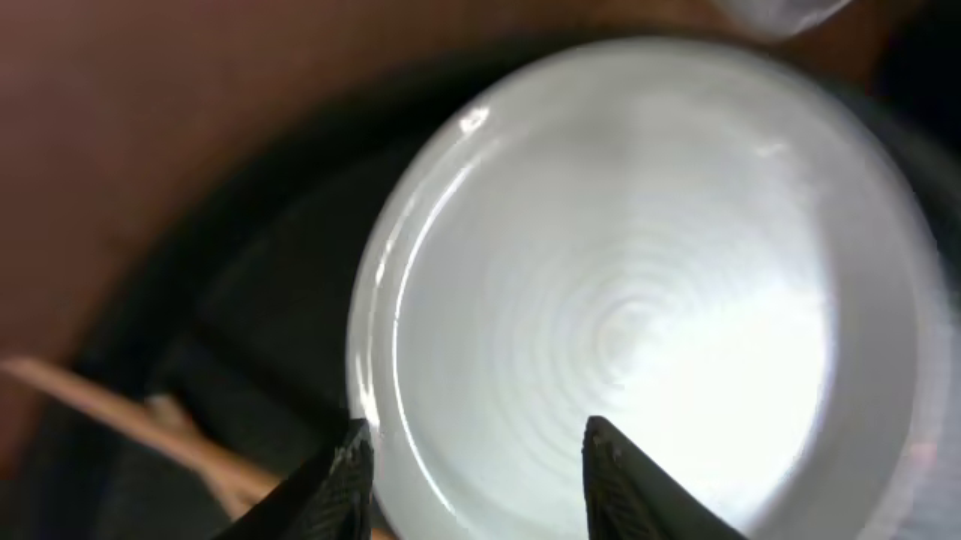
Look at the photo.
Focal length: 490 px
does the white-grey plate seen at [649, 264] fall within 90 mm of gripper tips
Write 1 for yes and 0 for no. 0
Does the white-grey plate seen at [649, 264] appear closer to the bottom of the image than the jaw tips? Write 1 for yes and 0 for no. 0
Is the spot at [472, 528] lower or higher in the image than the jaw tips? lower
